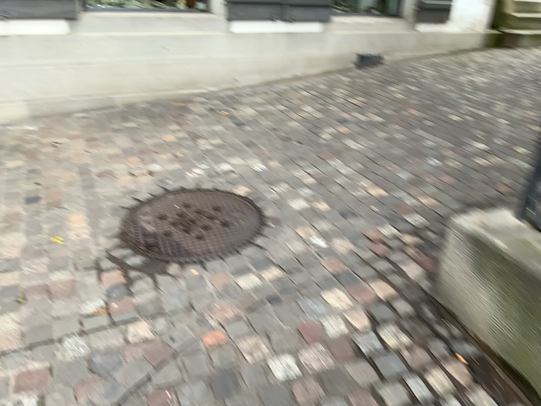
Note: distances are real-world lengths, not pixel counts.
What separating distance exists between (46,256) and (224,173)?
3.91 feet

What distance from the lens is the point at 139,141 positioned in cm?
337

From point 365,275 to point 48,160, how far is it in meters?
2.27

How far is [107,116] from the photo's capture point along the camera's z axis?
3.89 m

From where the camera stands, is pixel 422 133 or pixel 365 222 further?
pixel 422 133

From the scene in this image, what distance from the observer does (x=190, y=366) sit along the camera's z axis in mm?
1572

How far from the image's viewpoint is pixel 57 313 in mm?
1770

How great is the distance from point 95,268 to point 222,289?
591 mm

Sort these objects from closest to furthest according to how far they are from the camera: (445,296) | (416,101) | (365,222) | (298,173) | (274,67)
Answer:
(445,296) → (365,222) → (298,173) → (416,101) → (274,67)

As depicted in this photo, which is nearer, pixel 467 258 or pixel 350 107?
pixel 467 258

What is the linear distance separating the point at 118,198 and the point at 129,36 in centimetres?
199

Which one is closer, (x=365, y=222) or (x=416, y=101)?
(x=365, y=222)

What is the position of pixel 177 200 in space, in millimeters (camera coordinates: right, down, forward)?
(-511, -14, 2604)

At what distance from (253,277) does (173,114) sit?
7.62ft

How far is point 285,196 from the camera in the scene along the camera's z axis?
105 inches

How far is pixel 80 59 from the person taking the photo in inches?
150

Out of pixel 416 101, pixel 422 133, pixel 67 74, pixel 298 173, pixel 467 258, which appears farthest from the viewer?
pixel 416 101

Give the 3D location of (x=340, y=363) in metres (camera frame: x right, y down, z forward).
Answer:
(0.26, 0.57, 1.61)

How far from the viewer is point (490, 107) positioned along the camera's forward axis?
4035 millimetres

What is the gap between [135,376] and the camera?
1528mm

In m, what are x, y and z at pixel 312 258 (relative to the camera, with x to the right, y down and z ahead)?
(0.22, 0.26, 2.14)

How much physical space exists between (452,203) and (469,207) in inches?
4.7

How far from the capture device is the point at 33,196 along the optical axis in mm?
2631
